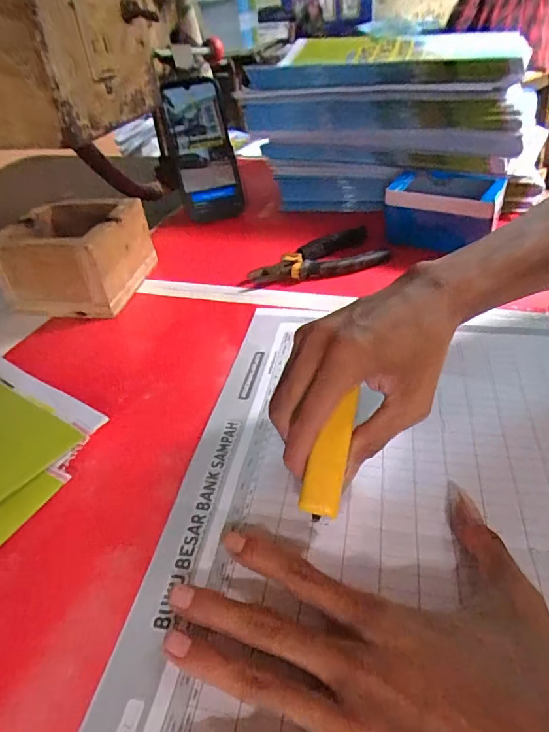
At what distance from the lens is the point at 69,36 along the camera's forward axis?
0.911 ft

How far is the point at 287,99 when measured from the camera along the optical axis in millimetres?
604

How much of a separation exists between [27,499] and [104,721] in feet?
0.455

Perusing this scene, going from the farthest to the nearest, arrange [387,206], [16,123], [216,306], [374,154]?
[374,154] > [387,206] > [216,306] > [16,123]

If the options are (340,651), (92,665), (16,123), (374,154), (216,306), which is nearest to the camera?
(340,651)

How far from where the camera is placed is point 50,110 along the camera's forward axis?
281mm

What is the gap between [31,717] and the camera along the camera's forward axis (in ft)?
0.692

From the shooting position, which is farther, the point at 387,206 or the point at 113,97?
the point at 387,206

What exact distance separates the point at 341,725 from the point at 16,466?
249 mm

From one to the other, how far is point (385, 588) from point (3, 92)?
0.358 metres

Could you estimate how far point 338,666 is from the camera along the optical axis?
19.8 cm

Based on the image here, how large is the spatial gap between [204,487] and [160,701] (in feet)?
0.374

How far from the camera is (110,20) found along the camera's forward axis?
30.5cm

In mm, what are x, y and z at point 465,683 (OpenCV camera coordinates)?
(72, 119, 177)

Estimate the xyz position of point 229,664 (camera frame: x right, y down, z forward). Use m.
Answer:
(-0.020, 0.133, 0.210)

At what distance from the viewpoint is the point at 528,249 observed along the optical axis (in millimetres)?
302

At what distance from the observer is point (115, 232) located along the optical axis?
46.4 cm

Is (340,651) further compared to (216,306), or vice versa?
(216,306)

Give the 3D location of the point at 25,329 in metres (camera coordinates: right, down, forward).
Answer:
(-0.255, -0.037, 0.485)

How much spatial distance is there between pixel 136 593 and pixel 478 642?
0.552ft

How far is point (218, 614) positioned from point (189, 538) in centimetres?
5.4

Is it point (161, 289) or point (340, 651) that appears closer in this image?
point (340, 651)

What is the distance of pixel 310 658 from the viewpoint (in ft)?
0.669
